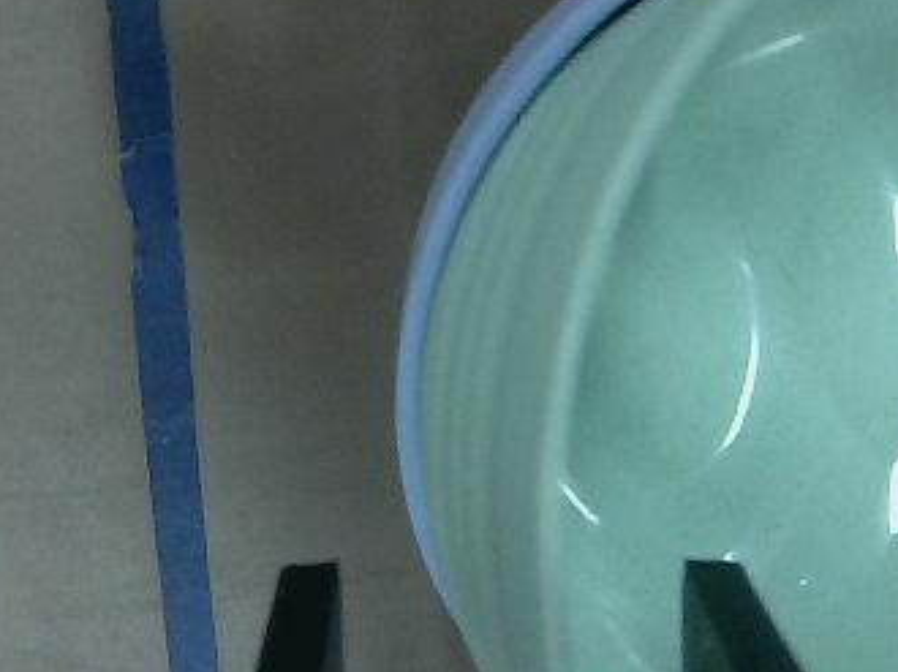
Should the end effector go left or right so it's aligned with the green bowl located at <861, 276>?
right
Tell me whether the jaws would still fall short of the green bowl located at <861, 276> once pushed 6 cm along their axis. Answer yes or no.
yes
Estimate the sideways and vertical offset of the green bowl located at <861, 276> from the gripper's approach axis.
7.2 cm to the right; 3.1 cm up
